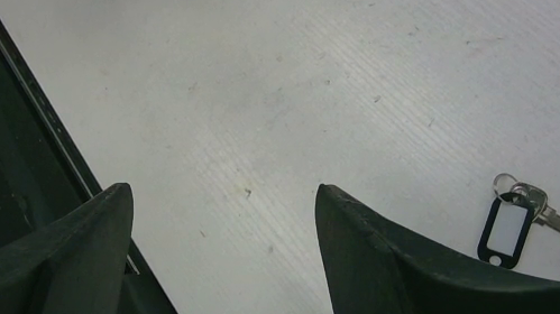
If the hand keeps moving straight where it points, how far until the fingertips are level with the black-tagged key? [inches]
2.0
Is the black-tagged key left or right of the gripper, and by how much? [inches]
right by 6.8
